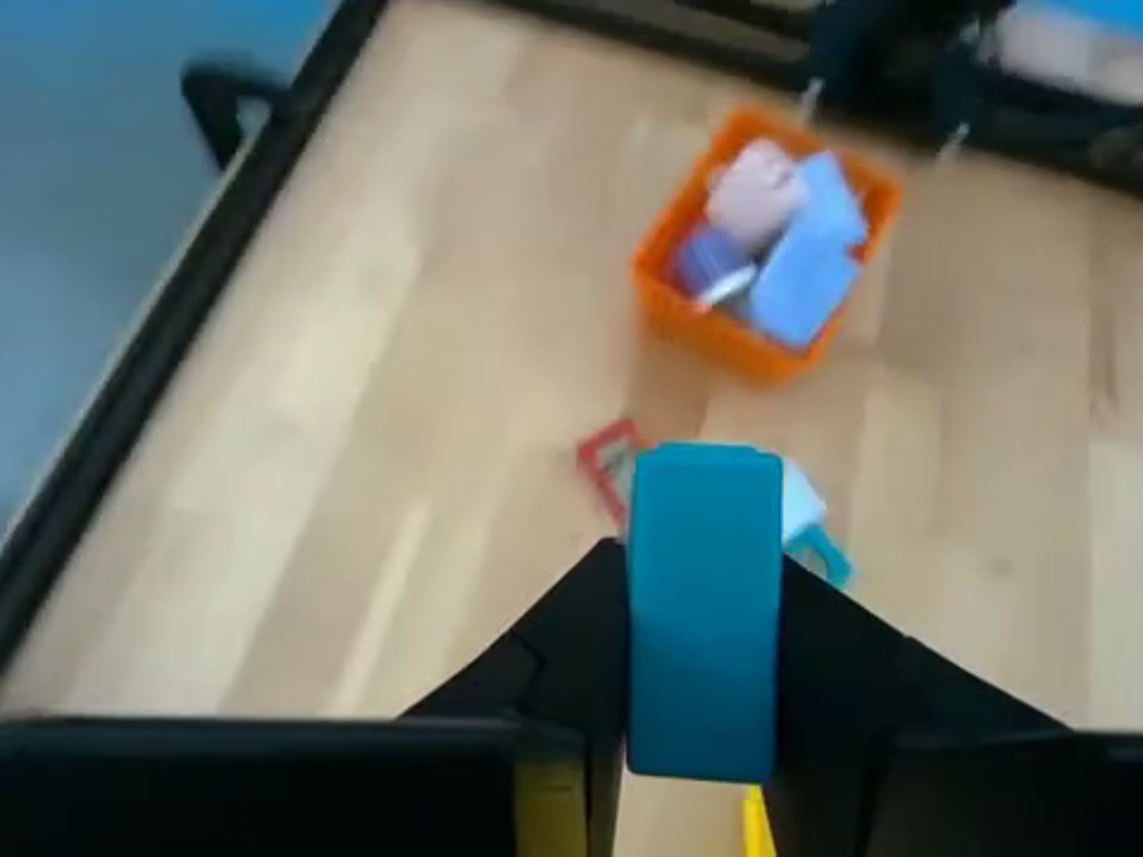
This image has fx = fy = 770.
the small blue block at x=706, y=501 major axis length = 3 cm.
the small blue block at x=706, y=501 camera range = 8 cm.
